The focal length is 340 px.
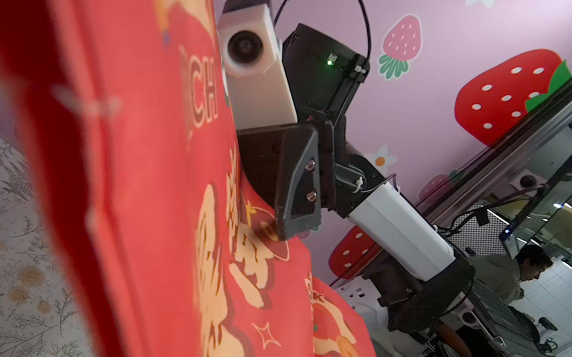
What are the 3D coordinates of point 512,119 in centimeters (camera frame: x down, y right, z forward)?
(-9.1, 38.3, 70.3)

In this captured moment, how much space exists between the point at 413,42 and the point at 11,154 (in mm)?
772

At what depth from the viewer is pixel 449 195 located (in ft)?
2.36

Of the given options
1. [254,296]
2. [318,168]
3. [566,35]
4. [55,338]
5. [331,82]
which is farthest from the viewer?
[566,35]

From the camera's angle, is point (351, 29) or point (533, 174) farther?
point (533, 174)

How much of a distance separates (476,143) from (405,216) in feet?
1.25

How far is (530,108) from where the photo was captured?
2.293ft

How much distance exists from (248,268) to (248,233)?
0.068 ft

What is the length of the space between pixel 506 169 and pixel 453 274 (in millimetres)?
310

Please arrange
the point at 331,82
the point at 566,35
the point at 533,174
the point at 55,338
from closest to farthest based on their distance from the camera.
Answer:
1. the point at 331,82
2. the point at 55,338
3. the point at 566,35
4. the point at 533,174

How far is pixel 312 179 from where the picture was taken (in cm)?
23.3

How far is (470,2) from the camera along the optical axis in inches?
25.17

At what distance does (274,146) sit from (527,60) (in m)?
0.61

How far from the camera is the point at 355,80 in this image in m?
0.30

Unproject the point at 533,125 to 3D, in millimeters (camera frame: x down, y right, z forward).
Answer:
(-79, 407, 689)

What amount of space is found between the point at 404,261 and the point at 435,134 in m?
0.33

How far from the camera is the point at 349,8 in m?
0.63

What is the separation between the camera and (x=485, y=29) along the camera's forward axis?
65.3 cm

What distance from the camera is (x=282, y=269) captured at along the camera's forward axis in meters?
0.18

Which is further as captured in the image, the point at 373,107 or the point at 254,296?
the point at 373,107

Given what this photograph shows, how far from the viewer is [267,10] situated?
213 millimetres

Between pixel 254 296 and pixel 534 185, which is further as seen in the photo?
pixel 534 185

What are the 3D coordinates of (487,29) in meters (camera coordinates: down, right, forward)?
(-0.221, 0.313, 0.654)
